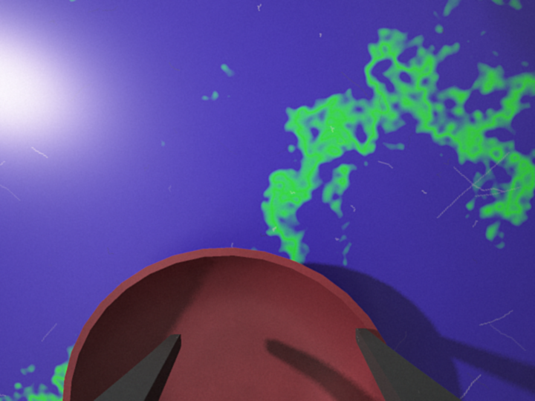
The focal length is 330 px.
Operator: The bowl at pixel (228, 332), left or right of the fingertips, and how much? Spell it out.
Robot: Left: two centimetres.
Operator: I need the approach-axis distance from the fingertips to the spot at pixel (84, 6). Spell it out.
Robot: Four centimetres.
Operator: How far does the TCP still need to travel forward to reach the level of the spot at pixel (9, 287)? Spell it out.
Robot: Four centimetres.
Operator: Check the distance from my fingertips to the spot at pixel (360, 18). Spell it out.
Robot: Thirteen centimetres.
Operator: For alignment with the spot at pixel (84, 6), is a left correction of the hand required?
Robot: Yes.
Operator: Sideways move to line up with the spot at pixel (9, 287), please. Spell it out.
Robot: Left: twelve centimetres.
